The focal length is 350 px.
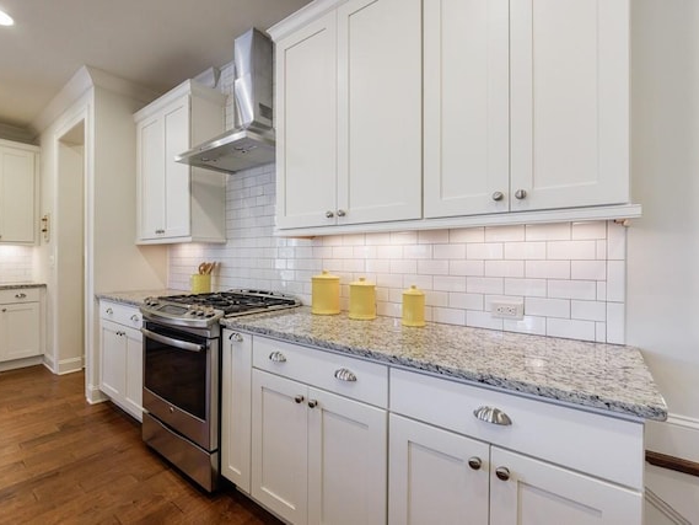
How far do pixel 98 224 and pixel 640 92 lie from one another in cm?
364

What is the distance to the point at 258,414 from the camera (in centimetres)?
163

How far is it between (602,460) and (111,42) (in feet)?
11.7

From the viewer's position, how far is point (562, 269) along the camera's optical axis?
1.44 m

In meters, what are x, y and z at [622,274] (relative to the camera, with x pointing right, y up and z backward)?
(1.00, -0.04, -1.31)

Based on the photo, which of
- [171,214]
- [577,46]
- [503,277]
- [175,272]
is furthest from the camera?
[175,272]

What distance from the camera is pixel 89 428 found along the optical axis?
2541mm

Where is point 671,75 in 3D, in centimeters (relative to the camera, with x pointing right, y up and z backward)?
(111, 65, -125)

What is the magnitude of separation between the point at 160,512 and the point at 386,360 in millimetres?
1477

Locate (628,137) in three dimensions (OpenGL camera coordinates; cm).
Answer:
(84, 38, -109)

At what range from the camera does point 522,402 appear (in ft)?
3.17

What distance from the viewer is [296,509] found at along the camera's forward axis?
4.85ft

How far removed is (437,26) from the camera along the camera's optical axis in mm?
1420

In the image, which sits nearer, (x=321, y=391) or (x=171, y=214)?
(x=321, y=391)

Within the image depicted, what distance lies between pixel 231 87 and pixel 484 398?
9.56 ft

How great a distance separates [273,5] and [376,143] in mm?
1353

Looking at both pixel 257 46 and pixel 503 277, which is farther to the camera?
pixel 257 46

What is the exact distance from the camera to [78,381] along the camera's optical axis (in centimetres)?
348

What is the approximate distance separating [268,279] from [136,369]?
113cm

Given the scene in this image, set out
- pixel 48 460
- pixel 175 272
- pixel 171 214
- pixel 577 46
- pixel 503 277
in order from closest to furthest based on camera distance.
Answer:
pixel 577 46 < pixel 503 277 < pixel 48 460 < pixel 171 214 < pixel 175 272

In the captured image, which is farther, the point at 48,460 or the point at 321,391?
the point at 48,460

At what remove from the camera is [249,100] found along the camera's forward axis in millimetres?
2283

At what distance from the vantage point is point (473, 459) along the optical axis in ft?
3.37
